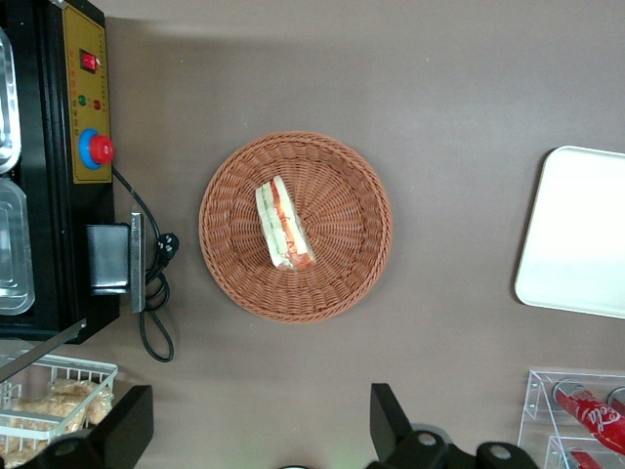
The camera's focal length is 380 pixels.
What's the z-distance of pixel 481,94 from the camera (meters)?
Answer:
The camera is separated from pixel 481,94 by 0.587 m.
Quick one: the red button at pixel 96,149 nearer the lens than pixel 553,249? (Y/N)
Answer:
Y.
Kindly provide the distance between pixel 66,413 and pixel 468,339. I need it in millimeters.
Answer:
Measured in 3D, the distance from pixel 66,413 to pixel 468,339 is 658 mm.
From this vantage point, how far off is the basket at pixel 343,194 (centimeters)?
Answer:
The camera is separated from the basket at pixel 343,194 by 60.2 cm.
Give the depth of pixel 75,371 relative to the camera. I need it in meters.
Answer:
Pixel 75,371 appears at a camera distance of 0.657 m.
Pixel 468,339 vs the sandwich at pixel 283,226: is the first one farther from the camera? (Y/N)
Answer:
Y.
